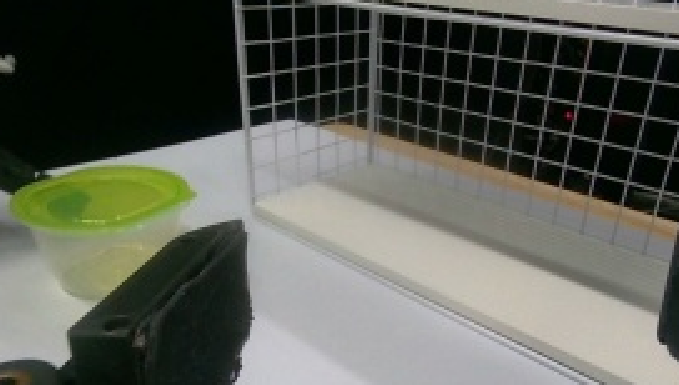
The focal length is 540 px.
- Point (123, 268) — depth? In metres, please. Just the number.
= 0.360
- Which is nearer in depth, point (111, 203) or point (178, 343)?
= point (178, 343)
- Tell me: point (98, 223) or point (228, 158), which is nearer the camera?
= point (98, 223)
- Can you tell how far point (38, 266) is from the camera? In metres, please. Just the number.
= 0.418
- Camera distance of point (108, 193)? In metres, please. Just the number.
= 0.397
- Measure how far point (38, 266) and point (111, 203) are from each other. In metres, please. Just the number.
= 0.083
